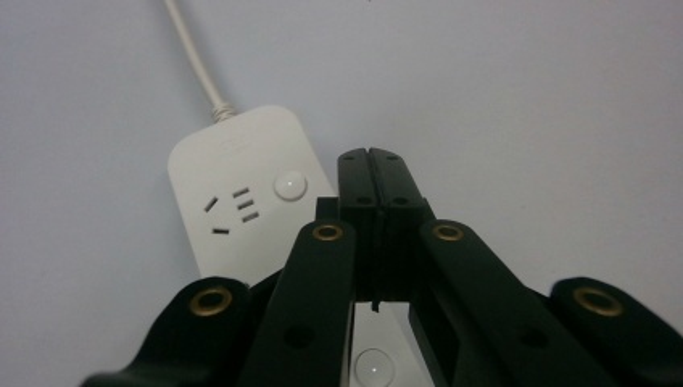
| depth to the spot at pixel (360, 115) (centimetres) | 21.2 |
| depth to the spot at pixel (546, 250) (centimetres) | 18.1 |
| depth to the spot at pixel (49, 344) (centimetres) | 17.2 |
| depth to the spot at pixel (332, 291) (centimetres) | 6.1 |
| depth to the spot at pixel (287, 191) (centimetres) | 16.3 |
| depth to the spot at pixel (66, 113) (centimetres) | 21.9 |
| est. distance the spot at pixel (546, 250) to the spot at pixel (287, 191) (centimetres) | 13.7 |
